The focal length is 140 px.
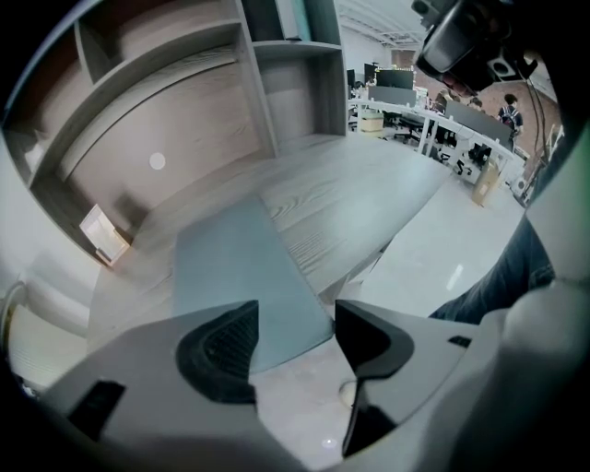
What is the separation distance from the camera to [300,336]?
0.319 ft

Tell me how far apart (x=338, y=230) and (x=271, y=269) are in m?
0.09

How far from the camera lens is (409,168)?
0.767 ft

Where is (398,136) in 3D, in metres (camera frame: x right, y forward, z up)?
(2.357, 2.384, 2.277)

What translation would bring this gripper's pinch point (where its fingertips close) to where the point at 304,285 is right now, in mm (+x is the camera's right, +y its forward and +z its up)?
(-1, 14, 7)

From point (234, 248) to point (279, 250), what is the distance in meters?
0.06

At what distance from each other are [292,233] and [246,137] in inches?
15.23

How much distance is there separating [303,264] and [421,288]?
1.00 m

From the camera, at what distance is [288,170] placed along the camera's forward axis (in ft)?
0.92

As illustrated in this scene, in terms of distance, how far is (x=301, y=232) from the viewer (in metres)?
0.17

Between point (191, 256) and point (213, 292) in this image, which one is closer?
point (213, 292)

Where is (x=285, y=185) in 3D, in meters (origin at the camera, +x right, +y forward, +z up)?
(-0.021, 0.242, 0.089)

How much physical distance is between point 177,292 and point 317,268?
0.18 meters

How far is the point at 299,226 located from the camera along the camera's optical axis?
0.583ft

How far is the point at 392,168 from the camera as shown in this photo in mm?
238

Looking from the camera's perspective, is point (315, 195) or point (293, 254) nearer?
point (293, 254)

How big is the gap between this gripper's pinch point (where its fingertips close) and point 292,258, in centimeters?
4.8

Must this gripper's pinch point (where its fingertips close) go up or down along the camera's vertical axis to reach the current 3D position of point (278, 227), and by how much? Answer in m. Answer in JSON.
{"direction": "up", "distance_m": 0.063}

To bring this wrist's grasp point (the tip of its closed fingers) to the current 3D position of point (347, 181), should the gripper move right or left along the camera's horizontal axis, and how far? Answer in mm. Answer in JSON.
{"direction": "right", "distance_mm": 79}

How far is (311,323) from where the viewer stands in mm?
103

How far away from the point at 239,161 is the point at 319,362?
3.169ft

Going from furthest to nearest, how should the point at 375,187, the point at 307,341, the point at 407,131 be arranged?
1. the point at 407,131
2. the point at 375,187
3. the point at 307,341

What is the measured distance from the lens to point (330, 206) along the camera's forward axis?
0.627ft

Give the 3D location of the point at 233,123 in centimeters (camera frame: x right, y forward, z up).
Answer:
(-18.4, 31.6, 32.4)

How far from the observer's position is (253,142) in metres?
0.39

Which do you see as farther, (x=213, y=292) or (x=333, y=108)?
(x=333, y=108)

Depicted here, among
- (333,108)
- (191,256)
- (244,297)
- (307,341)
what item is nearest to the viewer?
(307,341)
